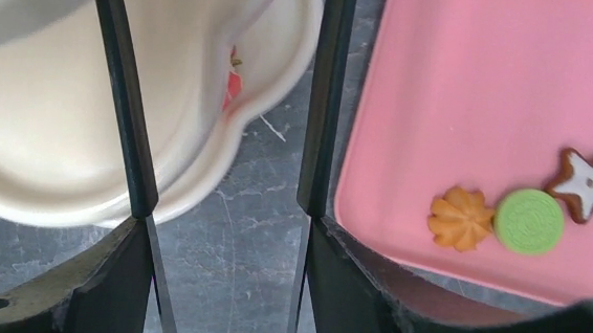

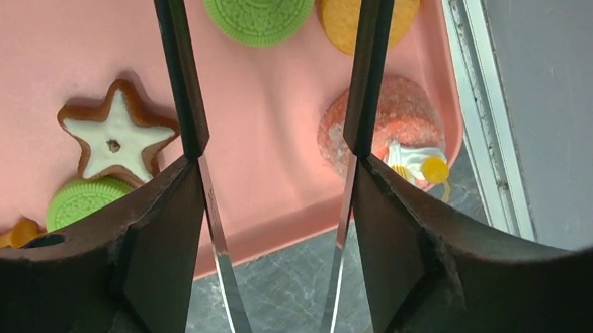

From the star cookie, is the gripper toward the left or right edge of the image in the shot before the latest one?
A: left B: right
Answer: A
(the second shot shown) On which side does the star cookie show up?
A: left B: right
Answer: A
